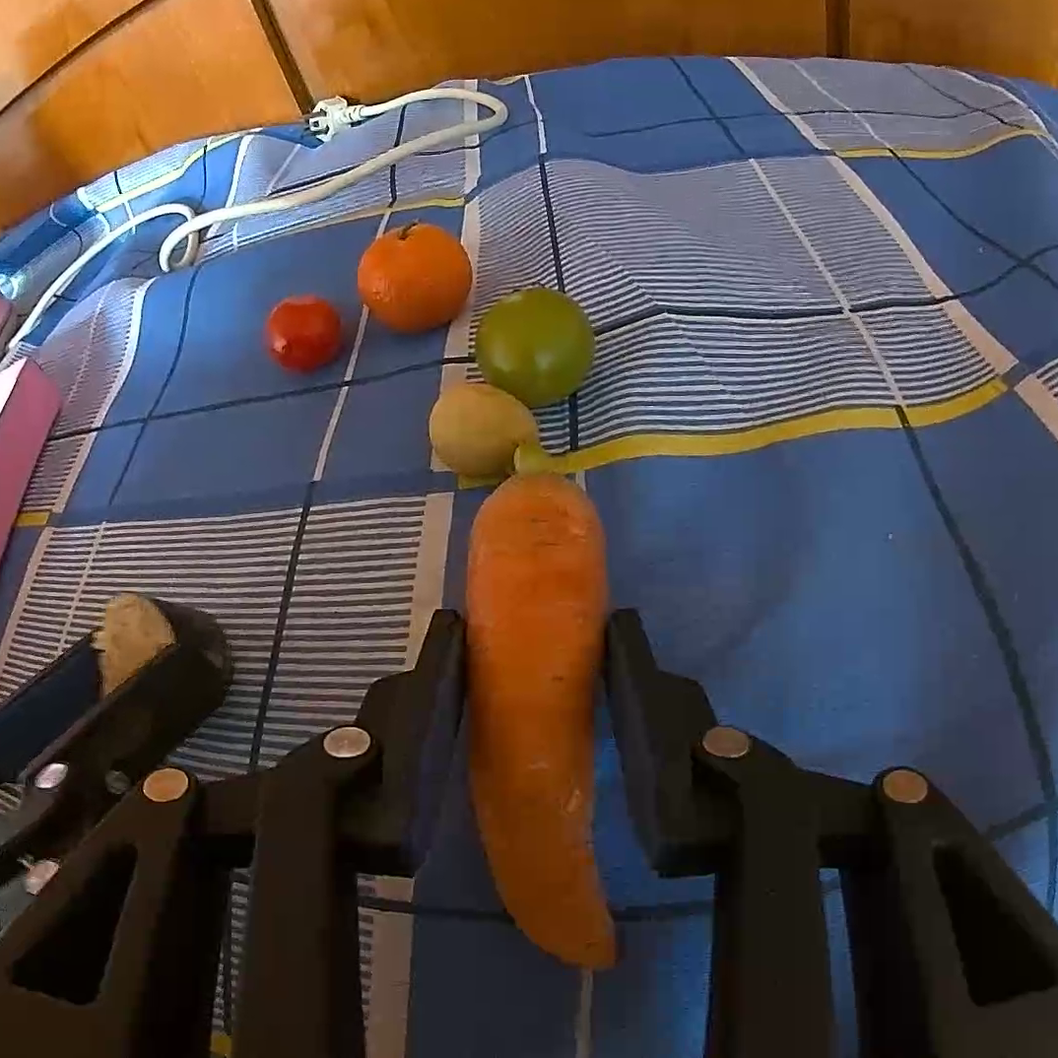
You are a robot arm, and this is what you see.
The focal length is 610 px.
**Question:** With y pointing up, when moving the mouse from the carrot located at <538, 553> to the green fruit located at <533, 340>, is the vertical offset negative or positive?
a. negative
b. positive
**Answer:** b

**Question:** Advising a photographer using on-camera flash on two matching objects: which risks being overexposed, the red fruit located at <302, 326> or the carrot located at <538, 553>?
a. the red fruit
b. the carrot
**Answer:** b

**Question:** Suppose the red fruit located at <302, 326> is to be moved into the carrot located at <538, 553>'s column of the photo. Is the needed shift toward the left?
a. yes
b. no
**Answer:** b

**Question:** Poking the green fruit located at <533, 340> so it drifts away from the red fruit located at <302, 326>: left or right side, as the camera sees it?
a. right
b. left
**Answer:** b

